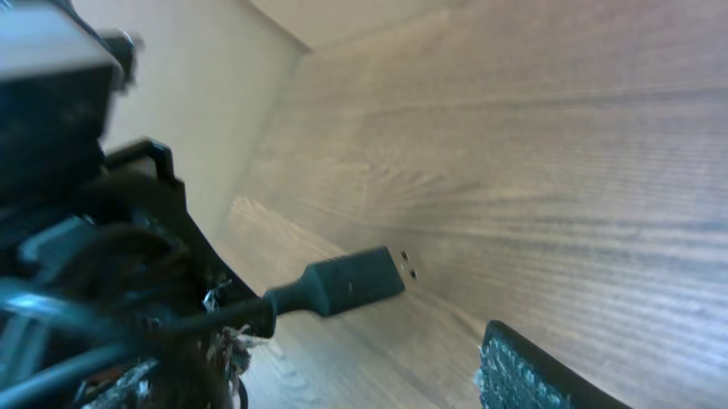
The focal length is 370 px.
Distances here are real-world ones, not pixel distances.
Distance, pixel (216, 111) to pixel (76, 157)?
77.2 centimeters.
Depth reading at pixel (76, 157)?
13.1 centimeters.
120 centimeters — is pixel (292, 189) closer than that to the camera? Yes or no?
Yes.
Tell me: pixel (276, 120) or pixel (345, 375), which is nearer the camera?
Pixel (345, 375).
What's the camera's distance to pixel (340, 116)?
63.9 centimeters.
